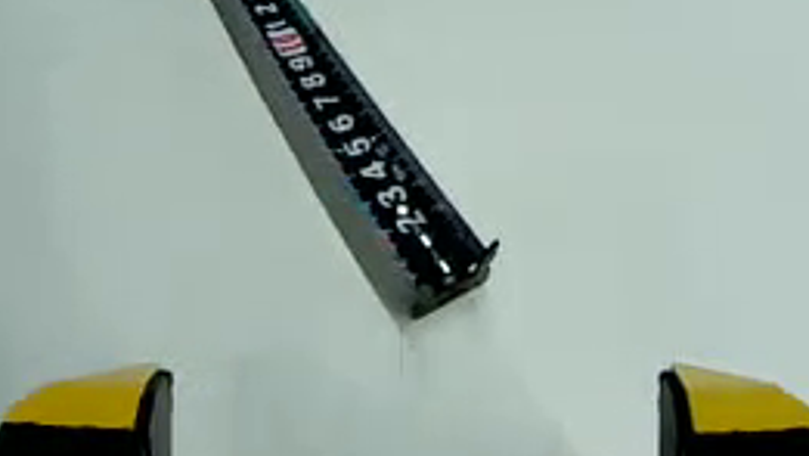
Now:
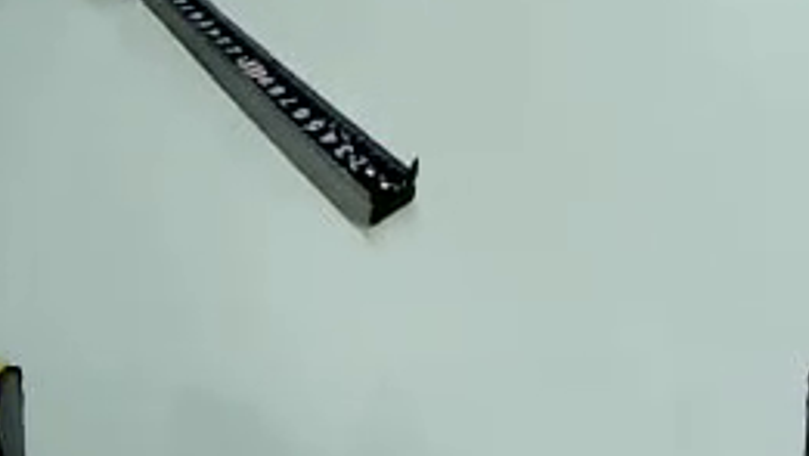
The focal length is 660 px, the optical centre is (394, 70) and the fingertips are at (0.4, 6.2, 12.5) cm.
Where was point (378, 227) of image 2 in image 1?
[423, 321]
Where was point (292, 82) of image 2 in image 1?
[336, 70]
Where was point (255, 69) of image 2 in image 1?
[290, 43]
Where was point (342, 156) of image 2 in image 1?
[388, 206]
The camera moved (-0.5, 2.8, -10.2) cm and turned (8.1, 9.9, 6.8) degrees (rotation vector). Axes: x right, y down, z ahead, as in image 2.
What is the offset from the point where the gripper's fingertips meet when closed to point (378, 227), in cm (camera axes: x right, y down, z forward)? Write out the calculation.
In image 1: (423, 321)
Lens distortion: small
Without the rotation = (423, 321) rotated by (-8.1, -9.9, -6.8) degrees = (344, 437)
Disparity in y = 437 − 227 = 210 px
Pixels from centre = 437 − 70 = 367 px
Depth = (focal length × move down − pixels from centre × move ahead) ÷ disparity = (660 × 2.8 − 367 × (-10.2)) ÷ 210 = (1848 − (-3743.4)) ÷ 210 = 5591.4 ÷ 210 = 26.6 cm
Right of the camera ≈ -0.7 cm
Down from the camera ≈ 6.5 cm
Offset = (right, down, depth) − fingertips = (-0.7, 6.5, 26.6) − (0.4, 6.2, 12.5) = (-1.1, 0.3, 14.1) cm
Is that point where the fingertips would close? no
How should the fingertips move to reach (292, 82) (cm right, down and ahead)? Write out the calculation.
In image 1: (336, 70)
Lens distortion: small
Without the rotation = (336, 70) rotated by (-8.1, -9.9, -6.8) degrees = (223, 180)
Disparity in y = 180 − 82 = 98 px
Pixels from centre = 180 − 70 = 110 px
Depth = (focal length × move down − pixels from centre × move ahead) ÷ disparity = (660 × 2.8 − 110 × (-10.2)) ÷ 98 = (1848 − (-1122)) ÷ 98 = 2970 ÷ 98 = 30.3 cm
Right of the camera = (x − centre x) × depth ÷ focal length = (292 − 394) × 30.3 ÷ 660 = -4.7 cm
Down from the camera = (y − centre y) × depth ÷ focal length = (82 − 70) × 30.3 ÷ 660 = 0.6 cm
Offset = (right, down, depth) − fingertips = (-4.7, 0.6, 30.3) − (0.4, 6.2, 12.5) = (-5.1, -5.6, 17.8) cm
Is that point where the fingertips would close? no
